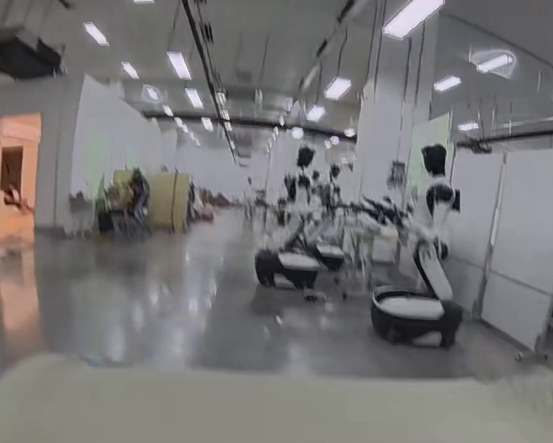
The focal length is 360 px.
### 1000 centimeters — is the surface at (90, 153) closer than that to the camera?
yes

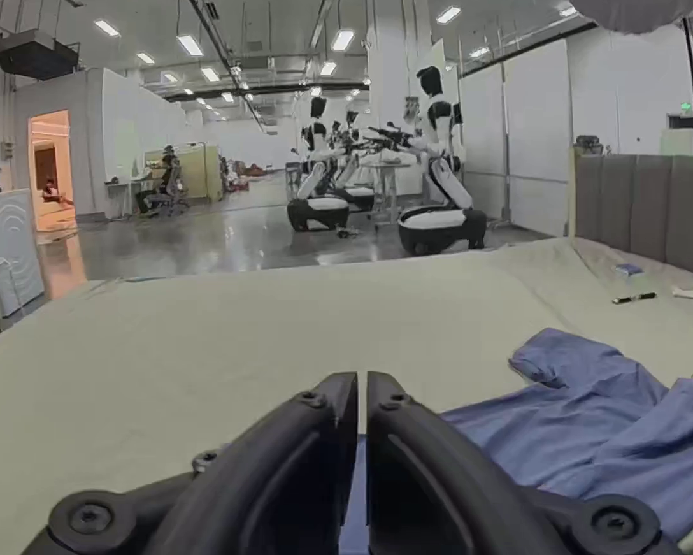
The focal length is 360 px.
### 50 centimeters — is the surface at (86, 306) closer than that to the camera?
no

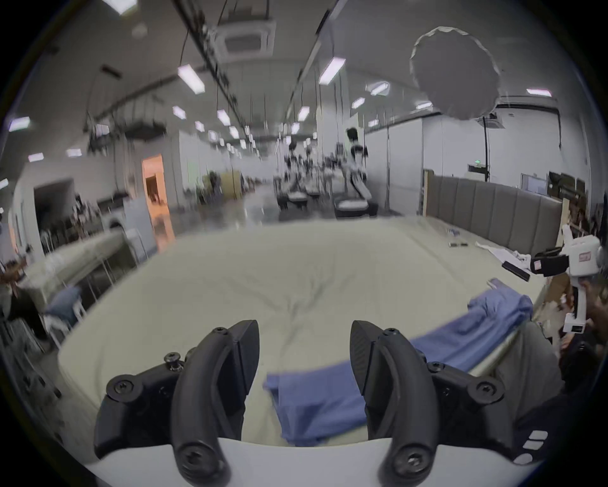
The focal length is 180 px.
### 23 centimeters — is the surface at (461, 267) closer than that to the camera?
no

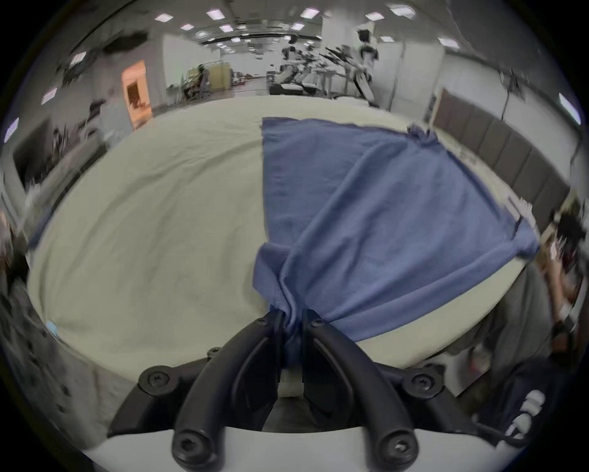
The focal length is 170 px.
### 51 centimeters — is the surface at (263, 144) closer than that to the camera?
yes

